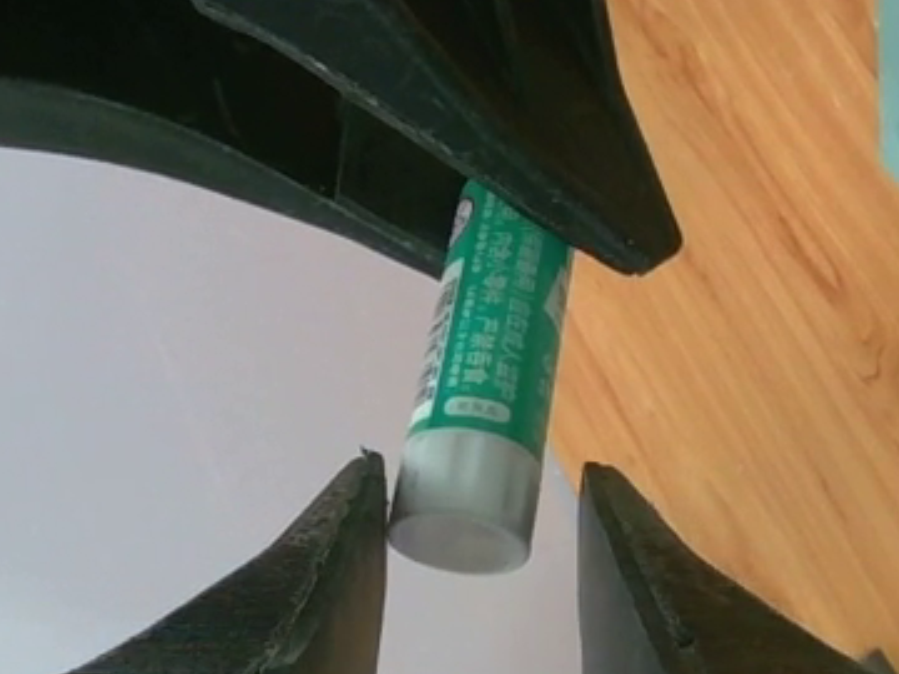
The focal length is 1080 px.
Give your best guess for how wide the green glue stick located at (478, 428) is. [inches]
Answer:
I'd put it at 0.7 in.
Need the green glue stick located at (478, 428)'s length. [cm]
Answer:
It's about 5.3 cm long.
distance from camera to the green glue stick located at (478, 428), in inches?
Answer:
It's 5.7 in away.
